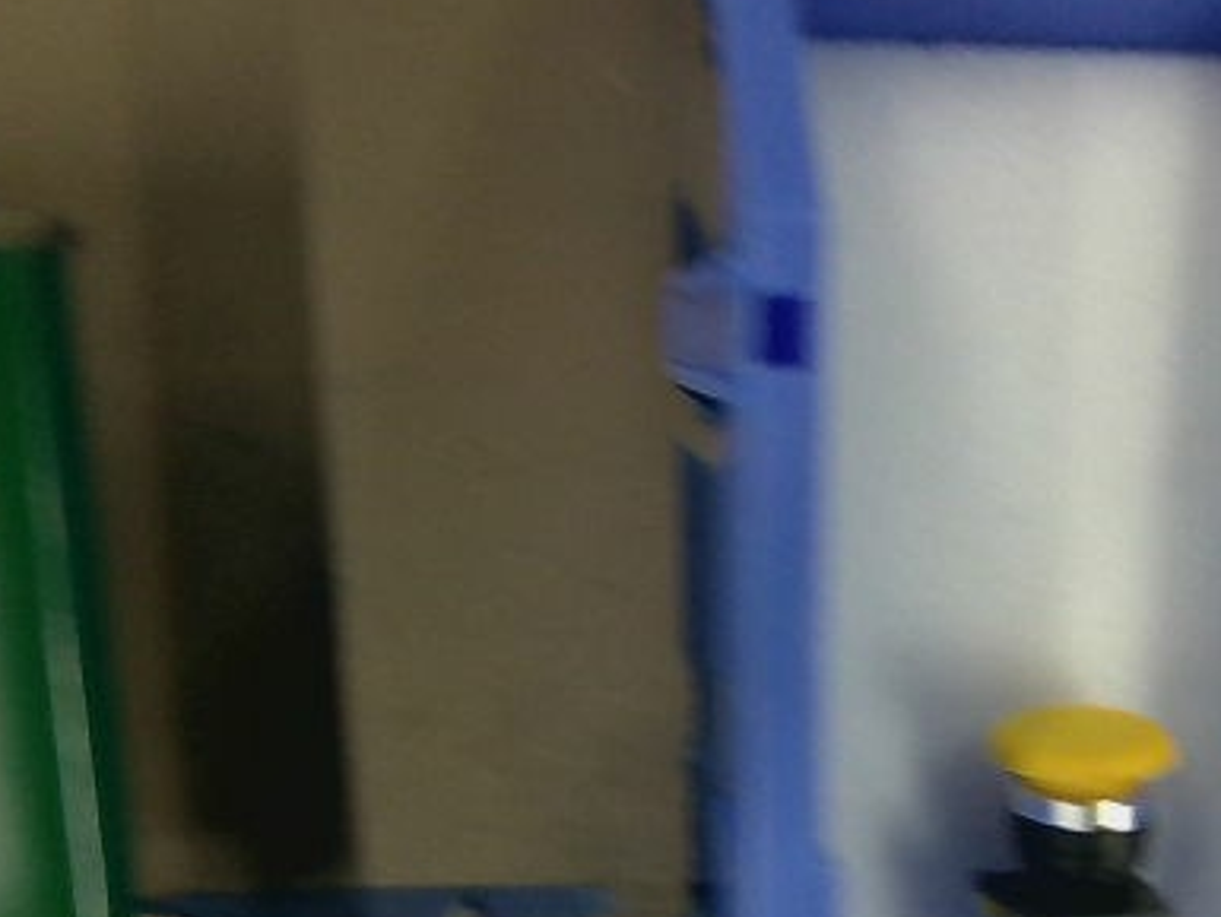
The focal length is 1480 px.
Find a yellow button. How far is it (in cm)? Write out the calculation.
Pixel: (1083, 753)
Edge pixels: (994, 753), (1181, 753)
Apparent size = 1181 - 994 = 187 px
Physical size ~ 4.2 cm
Depth = focal length * physical size / apparent size = 1480 * 4.2 / 187 = 33.2 cm
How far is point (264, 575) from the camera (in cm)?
35.9
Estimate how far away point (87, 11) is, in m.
0.34
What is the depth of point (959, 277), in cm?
34.1
